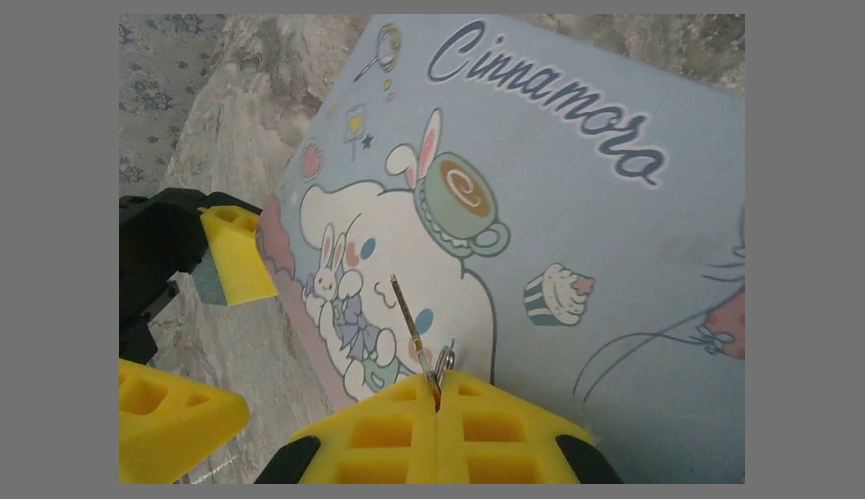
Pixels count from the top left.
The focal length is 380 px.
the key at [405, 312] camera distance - 0.109 m
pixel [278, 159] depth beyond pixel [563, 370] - 0.250 m
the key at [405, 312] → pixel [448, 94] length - 0.068 m
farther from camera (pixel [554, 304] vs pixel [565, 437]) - pixel [554, 304]
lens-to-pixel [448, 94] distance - 0.120 m
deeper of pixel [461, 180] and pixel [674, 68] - pixel [674, 68]
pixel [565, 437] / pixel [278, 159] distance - 0.329 m
